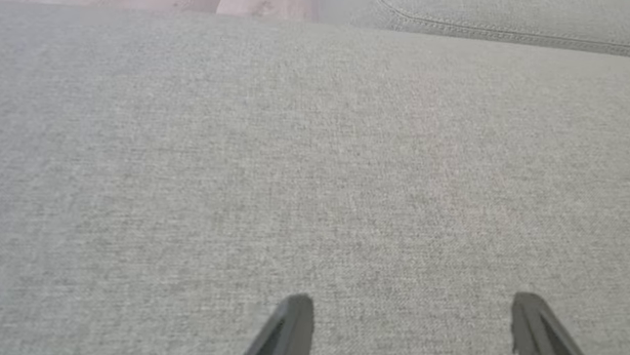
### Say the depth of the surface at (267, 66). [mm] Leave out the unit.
272

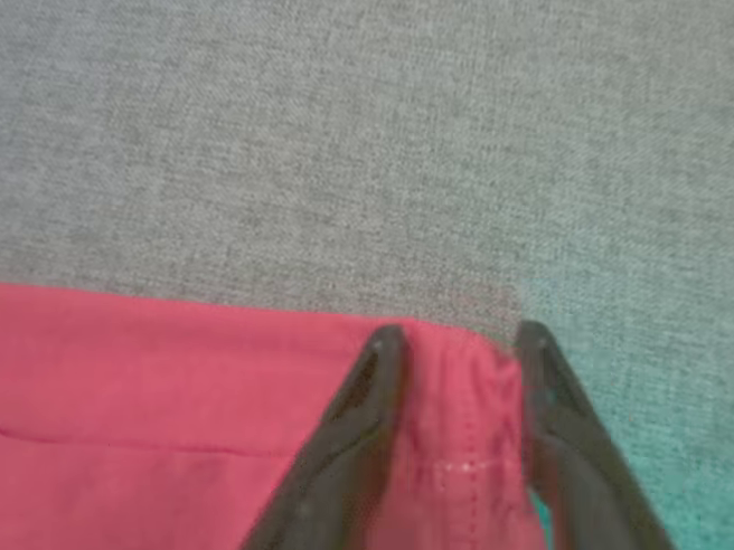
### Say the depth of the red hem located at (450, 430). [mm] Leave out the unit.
101

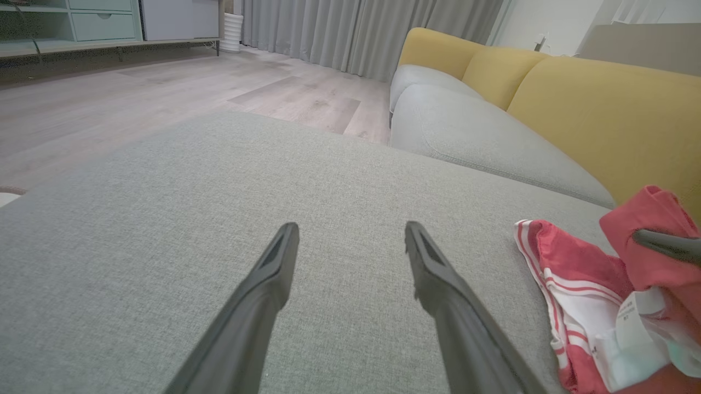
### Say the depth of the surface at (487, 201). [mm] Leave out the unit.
351

